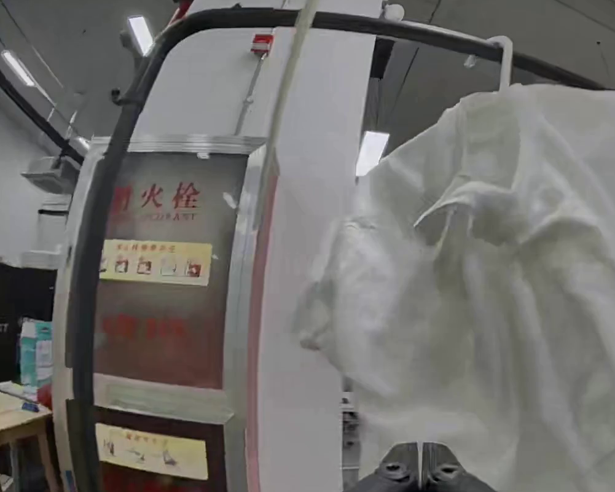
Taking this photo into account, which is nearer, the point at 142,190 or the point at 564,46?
the point at 142,190

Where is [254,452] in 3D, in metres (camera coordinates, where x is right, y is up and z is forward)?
(-0.200, -0.610, 0.952)

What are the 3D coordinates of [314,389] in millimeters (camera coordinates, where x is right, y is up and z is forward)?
(6, -471, 1101)

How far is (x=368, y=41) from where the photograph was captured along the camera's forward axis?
149.4 centimetres

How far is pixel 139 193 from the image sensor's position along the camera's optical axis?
3.390ft

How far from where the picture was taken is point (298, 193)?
4.165ft

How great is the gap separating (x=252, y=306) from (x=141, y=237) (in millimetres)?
397

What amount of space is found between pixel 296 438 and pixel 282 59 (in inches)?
58.66

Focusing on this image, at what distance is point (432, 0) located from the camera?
2.679m

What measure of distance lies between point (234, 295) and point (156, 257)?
0.264m

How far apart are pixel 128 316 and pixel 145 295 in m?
0.082

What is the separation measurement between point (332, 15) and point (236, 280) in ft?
2.474

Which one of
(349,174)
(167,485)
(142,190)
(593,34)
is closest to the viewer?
(167,485)

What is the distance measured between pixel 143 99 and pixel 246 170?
74.8 cm

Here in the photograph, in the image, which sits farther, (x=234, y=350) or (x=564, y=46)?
(x=564, y=46)

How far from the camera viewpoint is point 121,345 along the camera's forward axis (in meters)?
0.924

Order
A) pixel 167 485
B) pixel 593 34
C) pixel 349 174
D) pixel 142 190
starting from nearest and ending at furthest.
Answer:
pixel 167 485 < pixel 142 190 < pixel 349 174 < pixel 593 34

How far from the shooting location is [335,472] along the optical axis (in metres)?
1.032

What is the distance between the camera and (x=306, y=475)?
3.350ft

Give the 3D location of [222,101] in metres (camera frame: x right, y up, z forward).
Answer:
(-0.371, 0.582, 1.366)

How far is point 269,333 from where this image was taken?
3.726ft

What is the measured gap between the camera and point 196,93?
137.8 centimetres

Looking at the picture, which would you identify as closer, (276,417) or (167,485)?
(167,485)
